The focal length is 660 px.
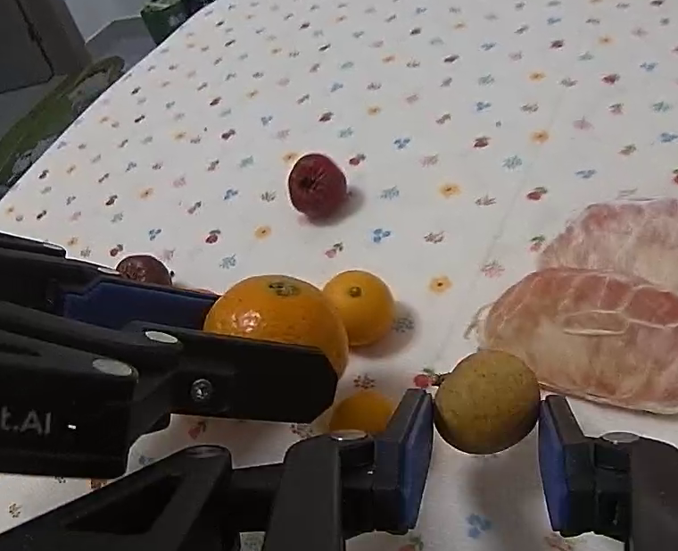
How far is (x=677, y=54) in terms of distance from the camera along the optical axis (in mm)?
283

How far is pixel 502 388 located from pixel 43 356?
0.09 meters

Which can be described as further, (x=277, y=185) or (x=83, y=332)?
(x=277, y=185)

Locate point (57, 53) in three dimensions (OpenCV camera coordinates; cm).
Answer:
(-129.3, -94.0, 265.9)

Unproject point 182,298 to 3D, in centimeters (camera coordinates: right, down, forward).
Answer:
(-4.6, 0.7, 19.1)

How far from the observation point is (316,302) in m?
0.18

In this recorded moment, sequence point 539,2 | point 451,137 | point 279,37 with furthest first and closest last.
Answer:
point 279,37 → point 539,2 → point 451,137

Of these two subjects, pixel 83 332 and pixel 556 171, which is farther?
pixel 556 171

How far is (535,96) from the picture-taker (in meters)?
0.29

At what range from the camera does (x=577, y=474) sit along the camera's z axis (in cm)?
9.5

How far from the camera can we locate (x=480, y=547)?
0.549ft

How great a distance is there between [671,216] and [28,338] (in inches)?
7.31

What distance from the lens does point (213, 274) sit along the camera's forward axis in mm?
279

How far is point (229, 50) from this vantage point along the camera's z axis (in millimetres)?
436

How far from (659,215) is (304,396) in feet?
0.42

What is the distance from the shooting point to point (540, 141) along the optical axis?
269 mm

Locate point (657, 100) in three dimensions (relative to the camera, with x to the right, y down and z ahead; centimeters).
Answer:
(13.9, -7.9, 26.5)

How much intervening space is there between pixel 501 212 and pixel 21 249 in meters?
0.17

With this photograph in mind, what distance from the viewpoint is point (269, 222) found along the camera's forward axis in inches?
11.41

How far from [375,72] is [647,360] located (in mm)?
235

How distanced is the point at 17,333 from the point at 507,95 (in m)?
0.25

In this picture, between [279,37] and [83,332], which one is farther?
[279,37]

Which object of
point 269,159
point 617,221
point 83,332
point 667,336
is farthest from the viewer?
point 269,159
